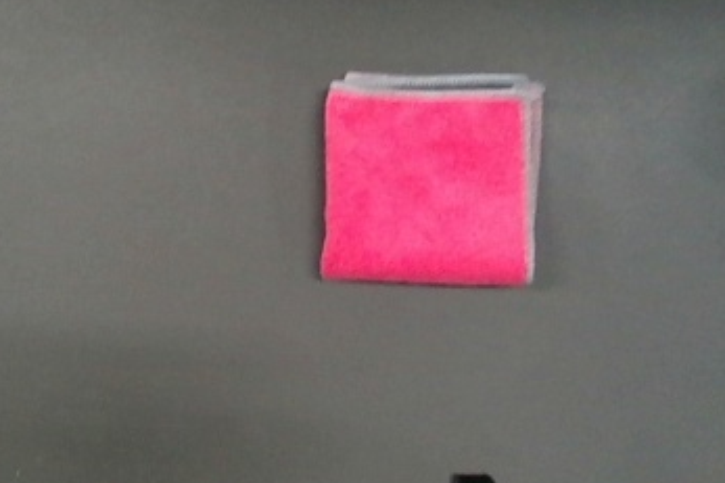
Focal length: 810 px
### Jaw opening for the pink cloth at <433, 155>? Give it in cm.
11.8 centimeters.

